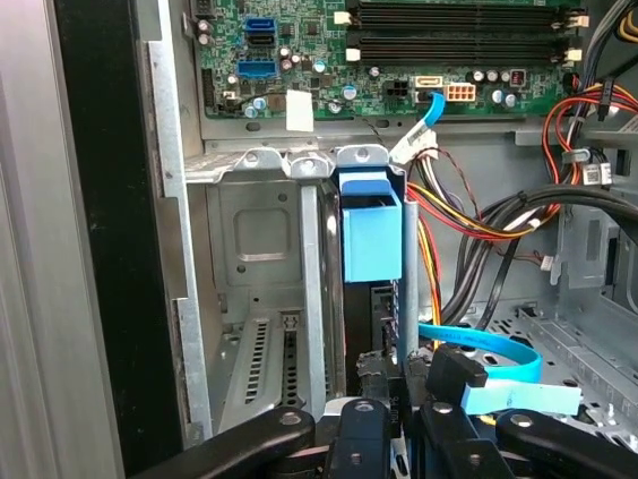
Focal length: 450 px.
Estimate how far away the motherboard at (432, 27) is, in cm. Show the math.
Actual size ≈ 23.9 cm
Endpoints: (195, 27), (579, 27)
Size in pixels = 579 - 195 = 384 px
Distance from the camera = focal length × actual size / size in pixels = 450 × 23.9 / 384 = 28.0 cm
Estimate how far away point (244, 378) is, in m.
0.233
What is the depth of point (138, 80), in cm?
12.1
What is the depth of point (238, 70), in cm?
27.0
